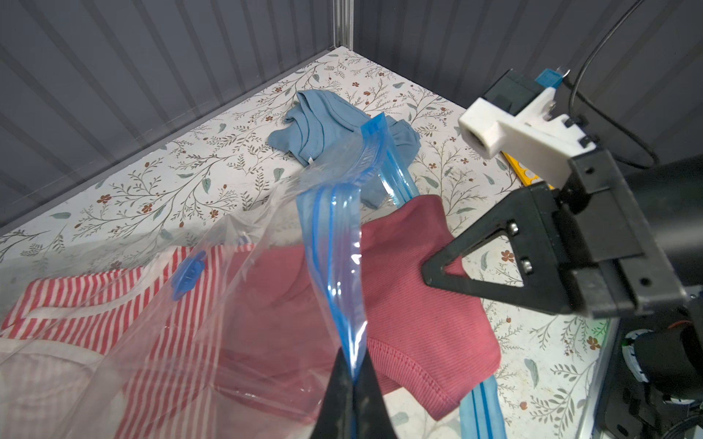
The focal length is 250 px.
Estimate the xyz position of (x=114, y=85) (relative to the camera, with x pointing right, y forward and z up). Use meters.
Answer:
(-0.381, 0.396, 0.201)

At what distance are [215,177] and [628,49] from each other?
0.663 metres

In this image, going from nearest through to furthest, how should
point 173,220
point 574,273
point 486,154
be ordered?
point 574,273 → point 486,154 → point 173,220

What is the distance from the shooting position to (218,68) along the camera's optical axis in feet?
1.633

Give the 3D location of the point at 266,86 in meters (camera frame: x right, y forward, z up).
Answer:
(-0.192, 0.555, 0.279)

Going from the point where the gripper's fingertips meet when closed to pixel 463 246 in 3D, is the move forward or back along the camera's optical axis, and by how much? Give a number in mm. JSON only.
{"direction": "forward", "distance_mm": 63}

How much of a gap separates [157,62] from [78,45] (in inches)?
3.70

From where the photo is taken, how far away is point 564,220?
12.3 cm

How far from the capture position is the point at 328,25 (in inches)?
24.78

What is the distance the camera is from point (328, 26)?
63.3cm

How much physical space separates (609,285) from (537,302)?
0.108 ft

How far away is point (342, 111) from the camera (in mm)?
489

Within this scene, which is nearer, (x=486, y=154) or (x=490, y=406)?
(x=490, y=406)

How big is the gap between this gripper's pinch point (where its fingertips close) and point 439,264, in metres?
0.096

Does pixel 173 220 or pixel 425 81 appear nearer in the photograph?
pixel 173 220

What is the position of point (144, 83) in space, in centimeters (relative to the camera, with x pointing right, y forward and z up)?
(-35.6, 42.3, 21.7)

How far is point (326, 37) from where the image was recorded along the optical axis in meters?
0.648

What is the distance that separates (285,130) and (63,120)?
0.329 m

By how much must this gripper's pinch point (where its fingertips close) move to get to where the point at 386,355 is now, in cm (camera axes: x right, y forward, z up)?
(2.3, 6.6, -3.3)

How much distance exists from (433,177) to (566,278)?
1.086 feet

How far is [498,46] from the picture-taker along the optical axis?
46.7cm

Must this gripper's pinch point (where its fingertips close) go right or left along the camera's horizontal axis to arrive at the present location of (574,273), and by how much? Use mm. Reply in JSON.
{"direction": "right", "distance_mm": 96}

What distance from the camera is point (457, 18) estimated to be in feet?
1.583

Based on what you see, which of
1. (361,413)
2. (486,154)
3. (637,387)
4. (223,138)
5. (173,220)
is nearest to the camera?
(361,413)

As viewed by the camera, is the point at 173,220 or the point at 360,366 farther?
the point at 173,220

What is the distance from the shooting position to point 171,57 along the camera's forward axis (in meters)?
0.431

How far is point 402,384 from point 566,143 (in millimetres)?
177
